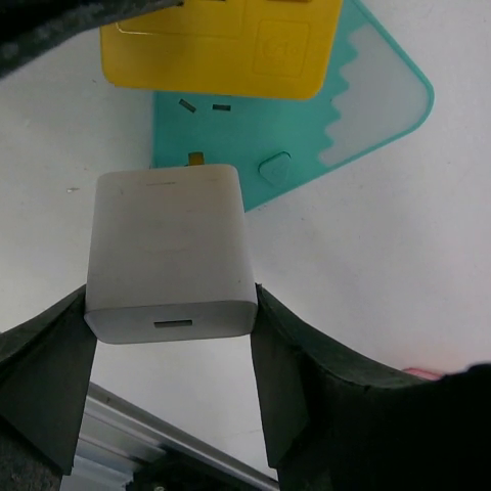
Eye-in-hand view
Prompt: For the white adapter block, is its width over 10 centimeters? (yes/no)
Response: No

Prompt: Estimate depth: the white adapter block. Tell me briefly.
Response: Maybe 12.3 centimeters.

